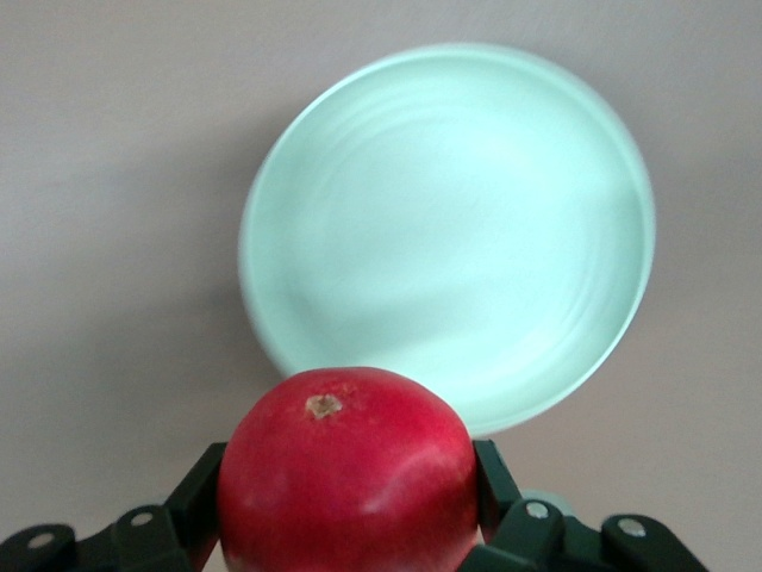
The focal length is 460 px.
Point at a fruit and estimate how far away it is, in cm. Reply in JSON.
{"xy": [348, 471], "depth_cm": 10.3}
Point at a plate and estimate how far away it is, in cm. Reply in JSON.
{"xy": [448, 223], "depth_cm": 26.6}
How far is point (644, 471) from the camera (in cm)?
33.4
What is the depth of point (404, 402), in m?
0.121
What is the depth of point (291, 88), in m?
0.246
